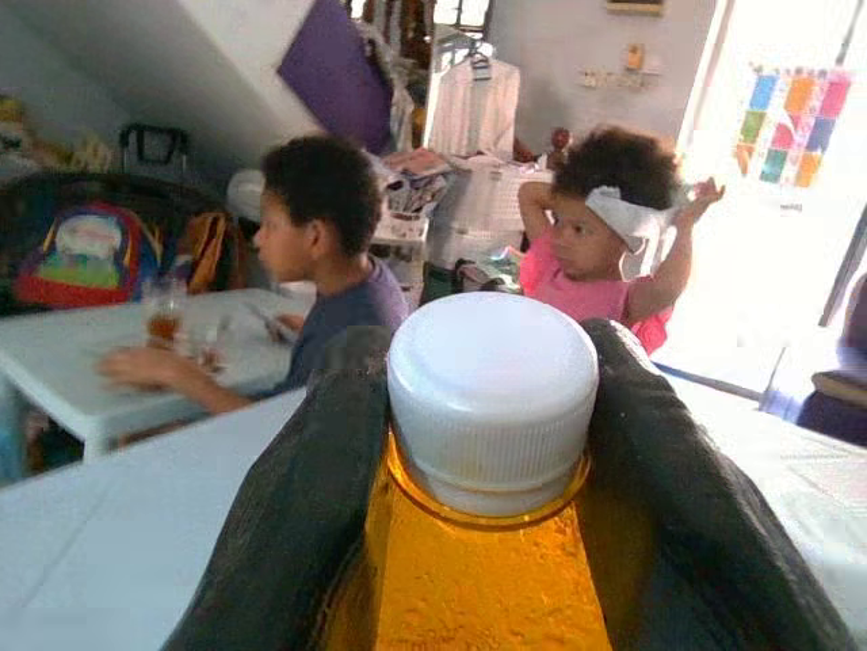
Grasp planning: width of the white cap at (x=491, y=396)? 2.5cm
